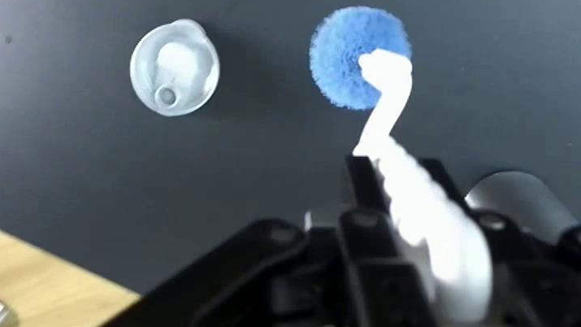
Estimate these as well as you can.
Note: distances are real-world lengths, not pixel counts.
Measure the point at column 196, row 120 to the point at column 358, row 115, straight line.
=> About 17.0 centimeters
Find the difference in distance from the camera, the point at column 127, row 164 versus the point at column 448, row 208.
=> About 50.9 centimeters
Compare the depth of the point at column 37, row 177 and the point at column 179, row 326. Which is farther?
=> The point at column 37, row 177
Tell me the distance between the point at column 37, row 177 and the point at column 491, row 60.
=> About 49.6 centimeters
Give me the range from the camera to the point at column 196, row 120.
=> About 62.4 centimeters
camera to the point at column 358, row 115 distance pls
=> About 61.1 centimeters
